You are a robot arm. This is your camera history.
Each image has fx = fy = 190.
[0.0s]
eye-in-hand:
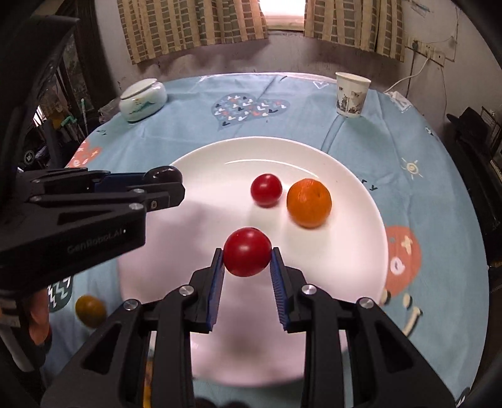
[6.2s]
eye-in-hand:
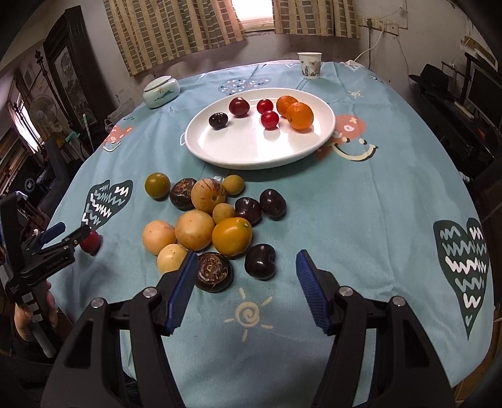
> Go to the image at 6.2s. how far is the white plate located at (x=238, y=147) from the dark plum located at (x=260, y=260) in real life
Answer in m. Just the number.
0.195
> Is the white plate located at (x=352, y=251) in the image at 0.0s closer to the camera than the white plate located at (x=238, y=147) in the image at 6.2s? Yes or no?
yes
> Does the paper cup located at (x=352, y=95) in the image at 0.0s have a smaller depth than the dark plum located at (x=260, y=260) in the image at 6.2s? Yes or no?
no
